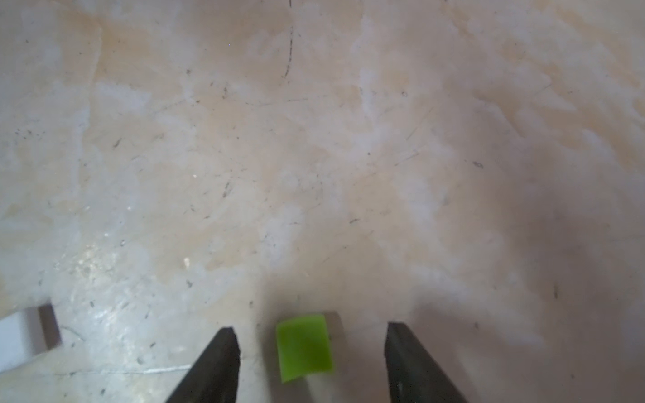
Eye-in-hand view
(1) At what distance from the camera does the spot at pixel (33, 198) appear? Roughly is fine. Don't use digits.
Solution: five inches
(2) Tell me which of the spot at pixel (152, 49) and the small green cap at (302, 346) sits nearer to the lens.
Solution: the small green cap at (302, 346)
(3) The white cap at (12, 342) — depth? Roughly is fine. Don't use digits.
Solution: four inches
